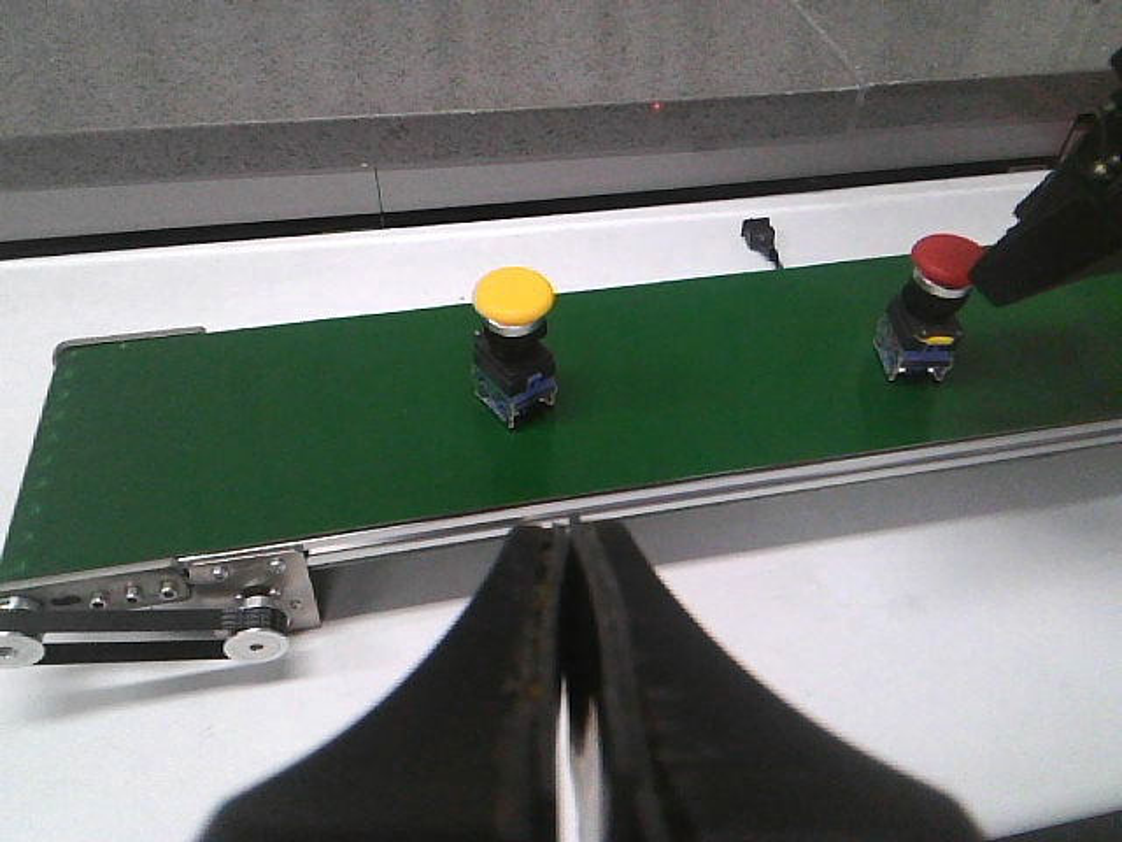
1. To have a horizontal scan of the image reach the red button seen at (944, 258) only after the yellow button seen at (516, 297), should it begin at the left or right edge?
left
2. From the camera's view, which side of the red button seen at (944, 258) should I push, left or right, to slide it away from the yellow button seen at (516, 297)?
left
